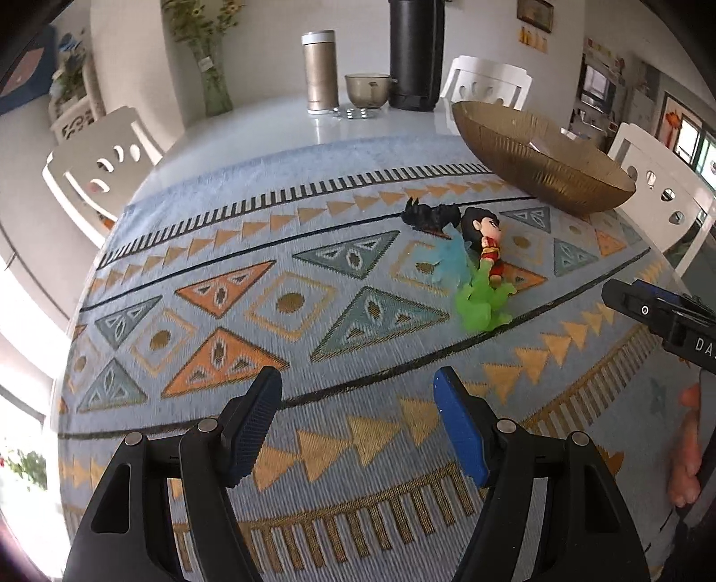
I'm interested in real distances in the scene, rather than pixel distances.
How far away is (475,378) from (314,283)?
11.7cm

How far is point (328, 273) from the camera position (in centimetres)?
18.8

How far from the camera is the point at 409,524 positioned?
92 millimetres

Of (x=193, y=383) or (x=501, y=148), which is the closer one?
(x=193, y=383)

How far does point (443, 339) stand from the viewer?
0.153 metres

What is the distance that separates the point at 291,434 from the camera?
12.2 cm

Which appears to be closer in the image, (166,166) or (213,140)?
(166,166)

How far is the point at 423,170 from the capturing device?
0.286 metres

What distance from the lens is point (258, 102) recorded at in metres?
0.674

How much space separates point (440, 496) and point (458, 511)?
1.3 centimetres

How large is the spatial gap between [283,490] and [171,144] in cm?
88.2

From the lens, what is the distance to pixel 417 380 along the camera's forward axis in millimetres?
139

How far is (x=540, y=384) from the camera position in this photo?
0.426 ft

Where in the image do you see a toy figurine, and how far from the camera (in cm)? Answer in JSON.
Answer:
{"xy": [485, 244], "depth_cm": 17.1}

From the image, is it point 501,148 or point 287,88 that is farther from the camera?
point 287,88

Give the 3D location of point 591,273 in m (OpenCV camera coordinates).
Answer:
(0.219, -0.023, 0.184)

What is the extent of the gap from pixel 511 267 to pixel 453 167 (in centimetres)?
17.3

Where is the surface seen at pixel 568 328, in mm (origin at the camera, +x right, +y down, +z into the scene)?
(151, 21, 152)

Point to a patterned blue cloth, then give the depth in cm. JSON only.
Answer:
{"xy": [215, 250], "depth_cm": 20.9}

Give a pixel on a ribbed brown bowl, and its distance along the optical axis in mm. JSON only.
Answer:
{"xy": [537, 165], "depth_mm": 188}
